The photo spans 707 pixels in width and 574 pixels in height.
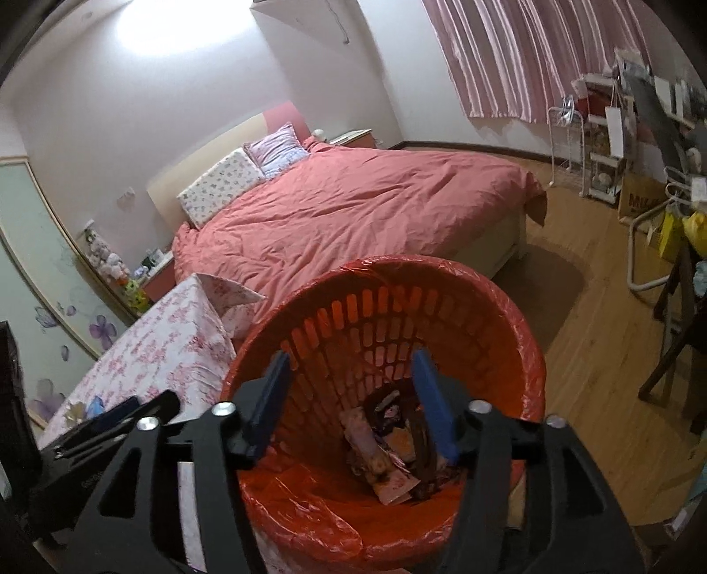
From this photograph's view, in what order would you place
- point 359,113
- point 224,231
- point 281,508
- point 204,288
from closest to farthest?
point 281,508 < point 204,288 < point 224,231 < point 359,113

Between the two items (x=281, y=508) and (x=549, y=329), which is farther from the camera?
(x=549, y=329)

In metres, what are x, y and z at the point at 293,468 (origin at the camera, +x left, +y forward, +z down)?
(0.060, 0.223, 0.179)

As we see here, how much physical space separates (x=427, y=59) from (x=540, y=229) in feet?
6.418

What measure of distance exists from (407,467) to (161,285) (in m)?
2.200

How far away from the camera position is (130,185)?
1.611m

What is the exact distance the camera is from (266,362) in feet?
0.920

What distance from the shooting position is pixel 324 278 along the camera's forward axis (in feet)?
0.998

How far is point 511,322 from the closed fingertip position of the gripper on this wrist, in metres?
0.126

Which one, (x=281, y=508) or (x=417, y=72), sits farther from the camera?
(x=417, y=72)

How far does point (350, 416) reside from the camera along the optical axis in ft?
1.215

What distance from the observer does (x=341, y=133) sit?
2.471 m

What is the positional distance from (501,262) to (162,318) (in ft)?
3.780

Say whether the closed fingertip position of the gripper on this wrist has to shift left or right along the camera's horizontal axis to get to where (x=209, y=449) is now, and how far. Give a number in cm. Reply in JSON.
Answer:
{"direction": "left", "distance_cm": 3.8}

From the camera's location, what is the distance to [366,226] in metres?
0.838

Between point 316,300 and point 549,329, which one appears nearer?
point 316,300

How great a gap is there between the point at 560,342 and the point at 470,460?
1031 millimetres

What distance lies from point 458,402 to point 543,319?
1.059m

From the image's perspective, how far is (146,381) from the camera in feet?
0.921

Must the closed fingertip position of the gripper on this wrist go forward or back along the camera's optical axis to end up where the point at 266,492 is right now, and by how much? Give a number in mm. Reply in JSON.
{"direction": "forward", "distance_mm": 28}

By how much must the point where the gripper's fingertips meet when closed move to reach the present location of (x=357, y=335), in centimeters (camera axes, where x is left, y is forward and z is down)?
(-0.3, 21.9, 2.6)

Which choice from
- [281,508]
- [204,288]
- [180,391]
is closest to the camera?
[281,508]

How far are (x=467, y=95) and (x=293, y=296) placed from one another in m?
2.490

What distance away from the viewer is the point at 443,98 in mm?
2052

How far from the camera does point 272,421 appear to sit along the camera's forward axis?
0.083 m

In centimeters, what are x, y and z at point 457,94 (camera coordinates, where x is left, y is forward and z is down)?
(-91.6, 184.1, -170.4)

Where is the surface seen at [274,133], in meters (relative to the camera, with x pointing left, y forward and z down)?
(0.683, 2.024, -1.328)
